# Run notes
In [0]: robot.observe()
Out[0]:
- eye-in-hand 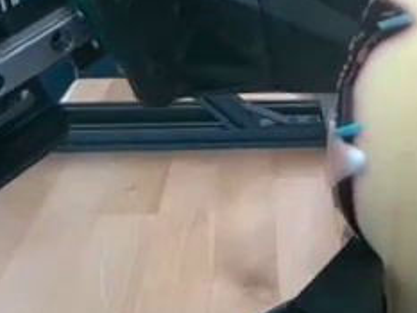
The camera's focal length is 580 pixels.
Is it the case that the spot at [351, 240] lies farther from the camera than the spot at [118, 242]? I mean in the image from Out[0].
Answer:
No
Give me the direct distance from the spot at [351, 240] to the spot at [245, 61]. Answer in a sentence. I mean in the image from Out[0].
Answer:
The estimated distance from the spot at [245, 61] to the spot at [351, 240] is 76 millimeters.
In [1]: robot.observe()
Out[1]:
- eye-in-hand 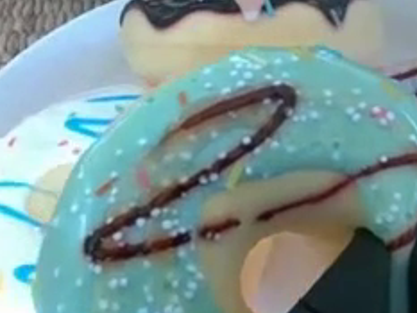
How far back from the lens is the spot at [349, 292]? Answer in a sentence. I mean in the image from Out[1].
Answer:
The estimated depth of the spot at [349, 292] from the camera is 78 millimeters.
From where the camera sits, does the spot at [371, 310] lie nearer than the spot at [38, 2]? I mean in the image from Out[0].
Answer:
Yes
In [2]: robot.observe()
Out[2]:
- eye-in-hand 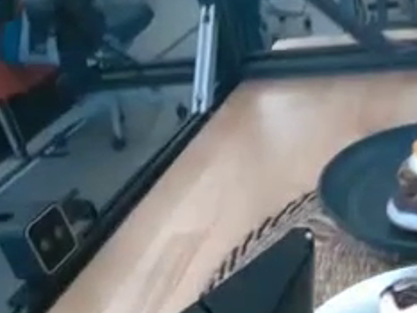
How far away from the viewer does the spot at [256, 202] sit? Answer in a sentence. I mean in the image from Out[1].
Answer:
The z-distance from the camera to the spot at [256, 202] is 103 millimeters.
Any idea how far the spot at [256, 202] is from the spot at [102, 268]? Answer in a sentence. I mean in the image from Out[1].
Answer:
The 3D distance between the spot at [256, 202] and the spot at [102, 268] comes to 27 millimeters.
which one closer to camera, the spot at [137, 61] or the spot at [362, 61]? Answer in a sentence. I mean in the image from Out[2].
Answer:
Of the spot at [137, 61] and the spot at [362, 61], the lower depth value goes to the spot at [362, 61].
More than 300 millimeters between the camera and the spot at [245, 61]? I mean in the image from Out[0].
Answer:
No
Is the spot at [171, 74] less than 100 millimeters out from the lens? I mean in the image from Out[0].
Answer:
No
